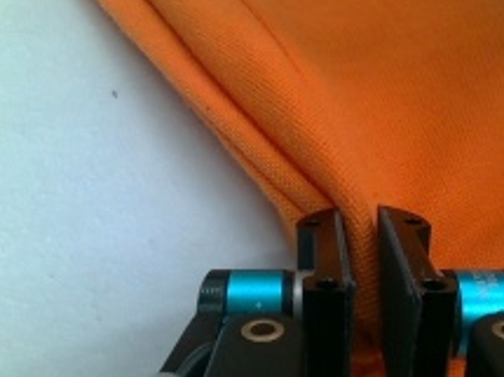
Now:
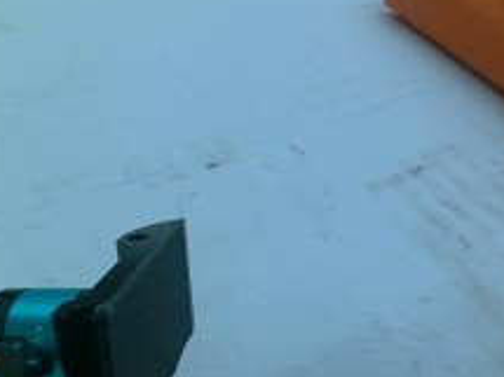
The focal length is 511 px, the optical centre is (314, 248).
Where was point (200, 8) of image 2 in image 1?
out of view
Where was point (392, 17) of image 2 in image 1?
out of view
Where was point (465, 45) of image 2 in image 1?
out of view
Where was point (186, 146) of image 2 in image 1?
out of view
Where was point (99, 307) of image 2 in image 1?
on the gripper
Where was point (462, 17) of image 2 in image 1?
out of view
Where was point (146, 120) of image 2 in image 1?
out of view
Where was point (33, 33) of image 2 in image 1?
out of view
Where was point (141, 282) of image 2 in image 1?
on the gripper
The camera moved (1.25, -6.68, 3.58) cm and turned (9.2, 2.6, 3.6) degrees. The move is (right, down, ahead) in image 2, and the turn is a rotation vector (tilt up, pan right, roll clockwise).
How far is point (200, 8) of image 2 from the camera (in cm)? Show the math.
In image 1: out of view, so can't triangulate
Depth ≈ 25.5 cm
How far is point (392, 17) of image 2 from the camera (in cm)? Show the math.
In image 1: out of view, so can't triangulate
Depth ≈ 27.8 cm
